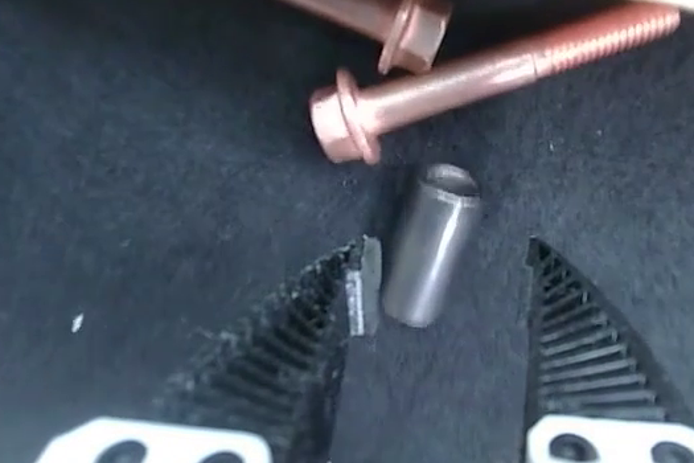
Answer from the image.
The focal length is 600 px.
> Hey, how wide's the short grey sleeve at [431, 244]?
1.8 centimetres
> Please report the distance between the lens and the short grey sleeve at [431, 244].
14.4 centimetres
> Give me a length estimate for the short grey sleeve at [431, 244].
4.3 centimetres
